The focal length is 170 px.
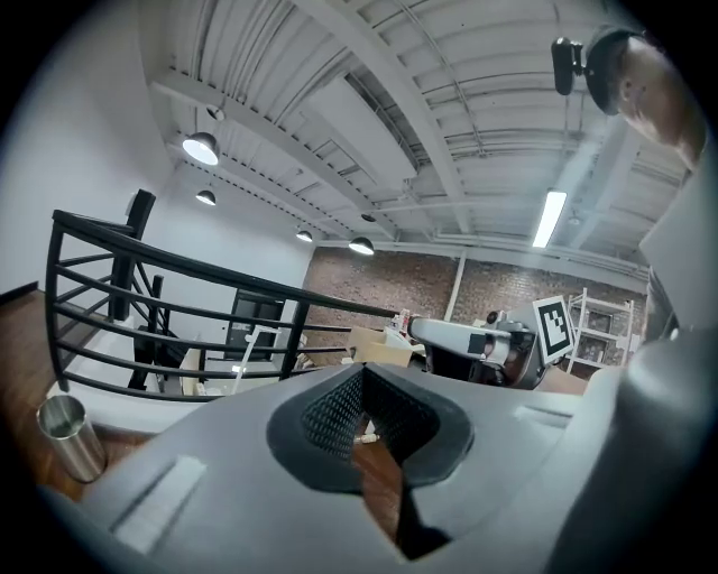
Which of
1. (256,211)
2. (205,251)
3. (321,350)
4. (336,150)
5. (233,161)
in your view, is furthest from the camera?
(256,211)

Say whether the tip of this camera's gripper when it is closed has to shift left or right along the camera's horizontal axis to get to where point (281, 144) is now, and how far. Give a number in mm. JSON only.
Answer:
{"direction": "left", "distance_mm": 1196}

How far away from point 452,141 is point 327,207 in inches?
145.11

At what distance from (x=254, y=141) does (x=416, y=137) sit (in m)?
2.797

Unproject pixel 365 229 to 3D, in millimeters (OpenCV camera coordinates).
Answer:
(154, -1706, 5331)

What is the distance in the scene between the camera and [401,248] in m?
4.325

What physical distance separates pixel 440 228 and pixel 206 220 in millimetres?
6422

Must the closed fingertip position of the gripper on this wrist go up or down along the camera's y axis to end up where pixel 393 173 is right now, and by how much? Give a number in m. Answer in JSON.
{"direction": "up", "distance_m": 1.497}

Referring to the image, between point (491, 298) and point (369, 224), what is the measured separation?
369.6 cm

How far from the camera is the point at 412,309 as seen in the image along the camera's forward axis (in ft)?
12.354

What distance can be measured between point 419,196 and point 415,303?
225.9 cm

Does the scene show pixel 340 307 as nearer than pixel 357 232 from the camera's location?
Yes

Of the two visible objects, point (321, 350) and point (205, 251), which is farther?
point (205, 251)

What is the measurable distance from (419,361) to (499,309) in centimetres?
293.0

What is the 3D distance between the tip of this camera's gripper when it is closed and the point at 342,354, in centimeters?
509.3

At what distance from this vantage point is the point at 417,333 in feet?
0.502

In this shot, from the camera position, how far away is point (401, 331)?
144.9cm

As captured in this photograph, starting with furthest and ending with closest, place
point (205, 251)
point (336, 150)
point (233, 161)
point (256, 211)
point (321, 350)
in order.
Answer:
point (256, 211) → point (205, 251) → point (233, 161) → point (336, 150) → point (321, 350)

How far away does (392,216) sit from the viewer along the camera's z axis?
397.1 cm

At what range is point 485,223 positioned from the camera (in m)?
2.792

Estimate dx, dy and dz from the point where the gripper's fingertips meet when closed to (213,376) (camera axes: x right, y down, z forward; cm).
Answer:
(-82.0, 47.1, 58.2)

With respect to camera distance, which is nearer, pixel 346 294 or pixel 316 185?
pixel 316 185

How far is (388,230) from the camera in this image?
423.4cm

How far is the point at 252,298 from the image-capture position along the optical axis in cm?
576.7

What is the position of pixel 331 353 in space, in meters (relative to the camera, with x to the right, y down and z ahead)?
(-0.902, 2.248, 5.016)

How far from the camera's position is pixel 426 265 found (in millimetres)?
3811

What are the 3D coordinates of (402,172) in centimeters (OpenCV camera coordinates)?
(53.8, -141.9, 193.0)
